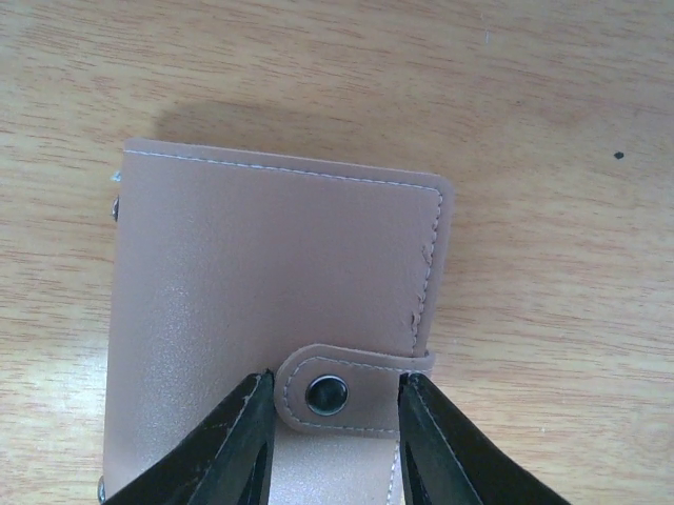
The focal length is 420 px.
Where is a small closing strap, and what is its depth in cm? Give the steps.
Location: (371, 374)
Opposite edges: (349, 435), (356, 351)
Size in the image = sqrt((356 - 349)^2 + (435 - 351)^2) = 84 px
Physical size: about 2.0 cm
Depth = focal length * physical size / size in the image = 420 * 2.0 / 84 = 10.0 cm
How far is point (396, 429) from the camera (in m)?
0.095
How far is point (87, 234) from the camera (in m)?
0.106
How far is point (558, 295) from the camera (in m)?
0.123
